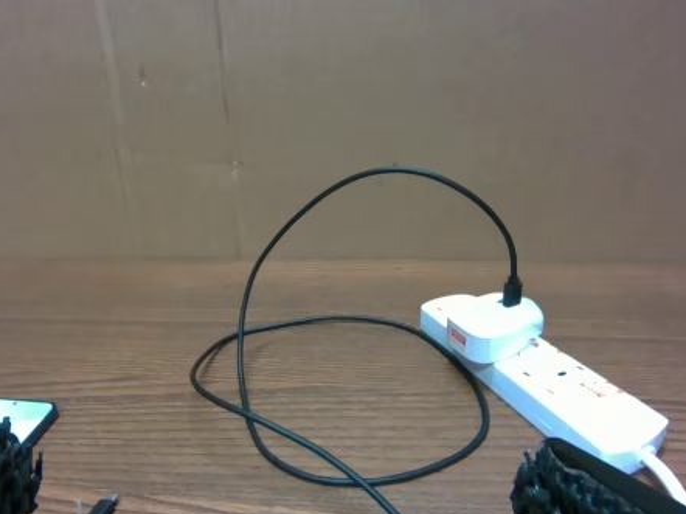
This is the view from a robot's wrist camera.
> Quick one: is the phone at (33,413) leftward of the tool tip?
yes
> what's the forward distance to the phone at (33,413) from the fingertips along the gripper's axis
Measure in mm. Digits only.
232
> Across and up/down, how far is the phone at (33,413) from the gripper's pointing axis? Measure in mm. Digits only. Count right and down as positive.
(-197, 183)
